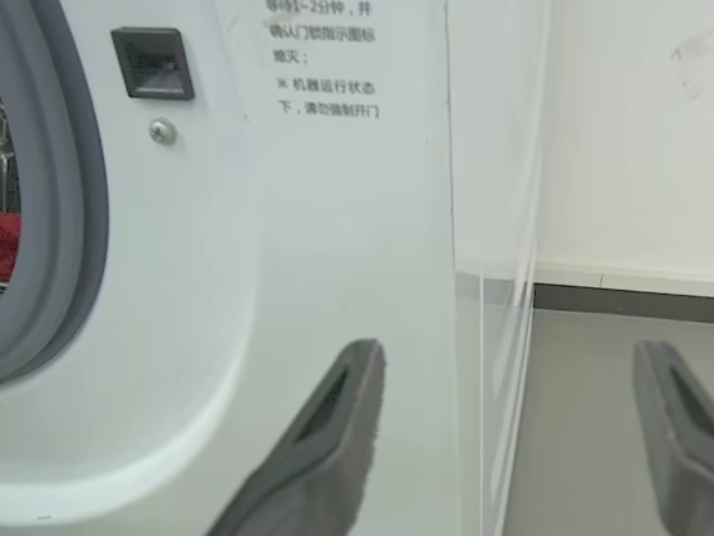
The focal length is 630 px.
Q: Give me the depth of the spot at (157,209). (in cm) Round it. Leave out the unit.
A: 26
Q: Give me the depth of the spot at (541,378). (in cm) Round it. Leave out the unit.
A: 78
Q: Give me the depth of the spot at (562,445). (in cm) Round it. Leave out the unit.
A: 68
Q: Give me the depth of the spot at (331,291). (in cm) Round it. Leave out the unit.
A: 23
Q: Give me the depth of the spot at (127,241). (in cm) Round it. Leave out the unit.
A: 28
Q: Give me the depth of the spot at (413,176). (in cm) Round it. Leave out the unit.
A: 20
